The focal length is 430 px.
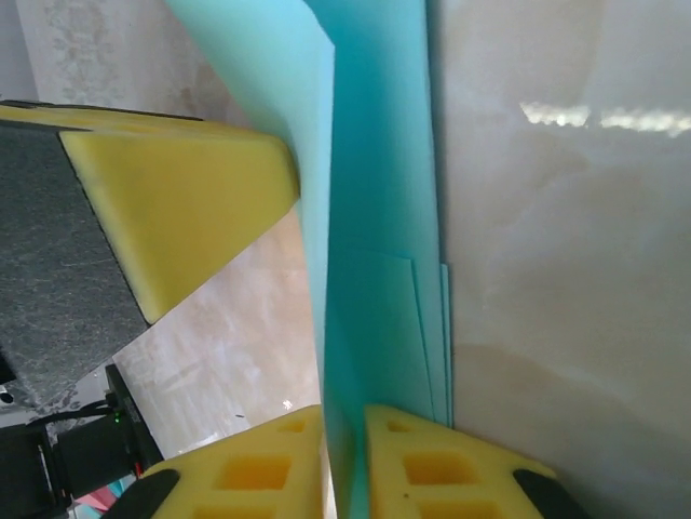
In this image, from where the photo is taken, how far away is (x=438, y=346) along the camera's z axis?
75mm

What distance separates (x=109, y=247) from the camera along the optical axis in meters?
0.06

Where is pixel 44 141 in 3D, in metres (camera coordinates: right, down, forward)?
(-0.040, -0.016, 0.056)

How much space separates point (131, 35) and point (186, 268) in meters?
0.15

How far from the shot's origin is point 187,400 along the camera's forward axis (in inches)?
9.16

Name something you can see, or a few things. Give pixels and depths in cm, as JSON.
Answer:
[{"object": "creased layers", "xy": [378, 216], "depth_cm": 7.9}]

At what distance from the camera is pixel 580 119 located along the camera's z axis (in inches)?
2.02

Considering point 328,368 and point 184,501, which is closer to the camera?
point 184,501

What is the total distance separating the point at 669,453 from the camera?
0.05 m

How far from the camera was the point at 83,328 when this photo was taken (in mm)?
68

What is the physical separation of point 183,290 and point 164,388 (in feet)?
0.78

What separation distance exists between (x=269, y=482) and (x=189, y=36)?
126mm

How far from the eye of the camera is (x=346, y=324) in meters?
0.09

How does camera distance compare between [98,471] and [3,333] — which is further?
[98,471]

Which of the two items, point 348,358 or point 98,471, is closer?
point 348,358

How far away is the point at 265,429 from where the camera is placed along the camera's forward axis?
0.08 meters

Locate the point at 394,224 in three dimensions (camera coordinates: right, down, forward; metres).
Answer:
(0.009, -0.007, 0.076)

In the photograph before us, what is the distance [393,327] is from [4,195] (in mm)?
65
